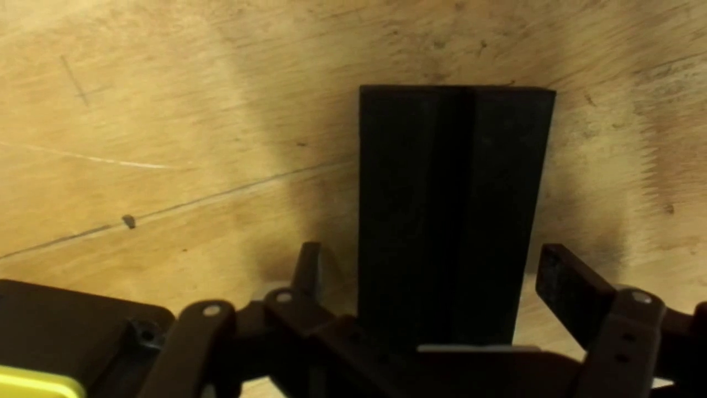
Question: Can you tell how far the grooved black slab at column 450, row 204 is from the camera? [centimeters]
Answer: 14.6 centimeters

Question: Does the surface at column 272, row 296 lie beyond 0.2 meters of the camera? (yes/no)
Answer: no

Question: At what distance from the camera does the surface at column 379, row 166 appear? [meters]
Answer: 0.139 meters

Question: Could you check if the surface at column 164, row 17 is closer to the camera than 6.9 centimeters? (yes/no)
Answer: no

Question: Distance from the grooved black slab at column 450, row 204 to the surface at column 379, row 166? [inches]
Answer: 1.2 inches

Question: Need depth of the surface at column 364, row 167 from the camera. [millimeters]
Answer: 140 millimeters

